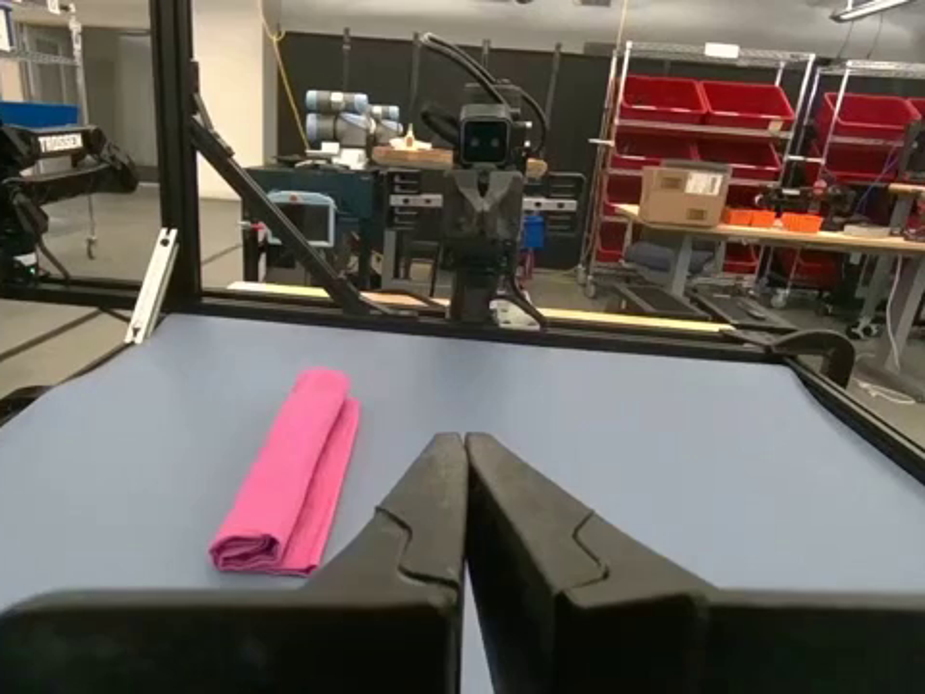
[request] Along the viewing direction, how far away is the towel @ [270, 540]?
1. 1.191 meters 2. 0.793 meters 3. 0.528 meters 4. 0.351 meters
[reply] 4
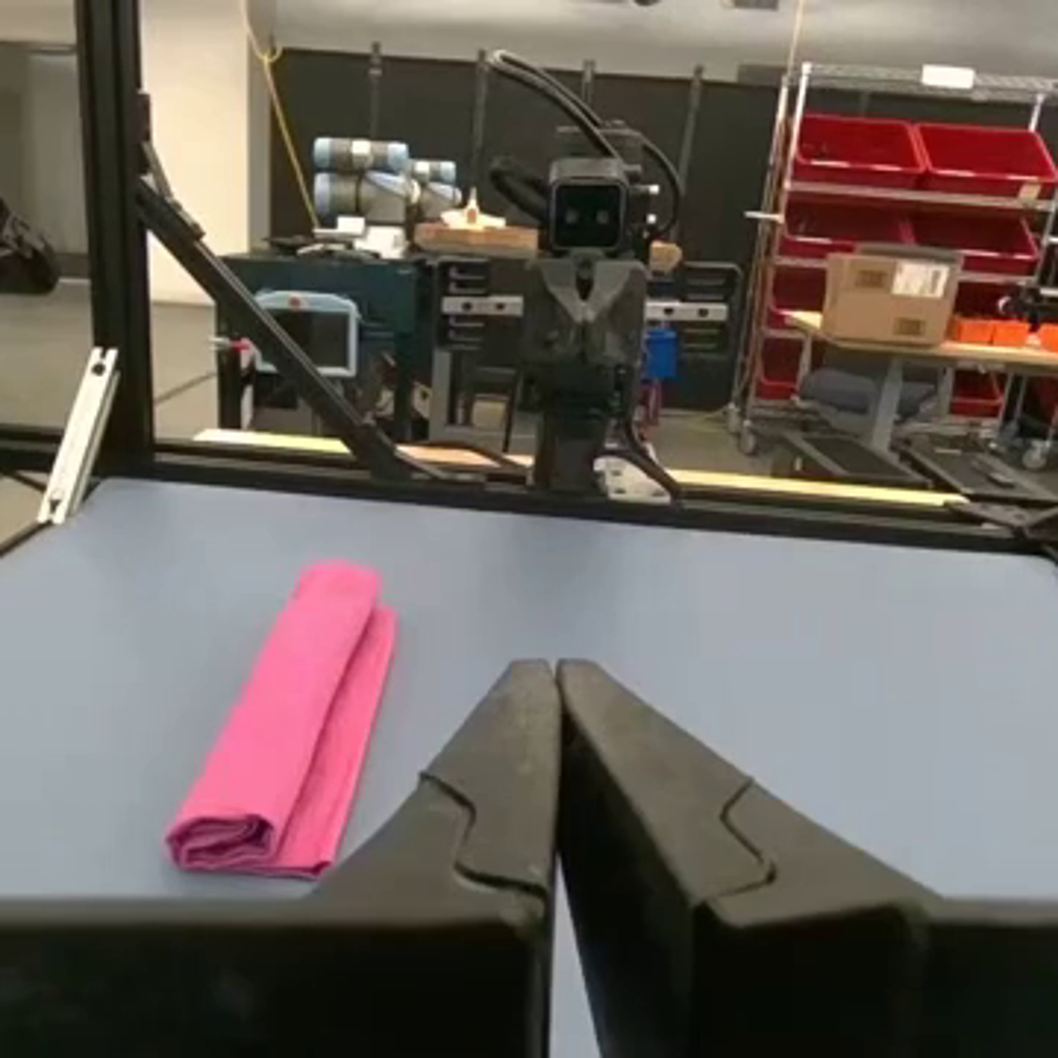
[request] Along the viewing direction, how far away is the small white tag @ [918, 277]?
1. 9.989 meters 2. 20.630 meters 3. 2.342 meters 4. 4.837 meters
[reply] 3
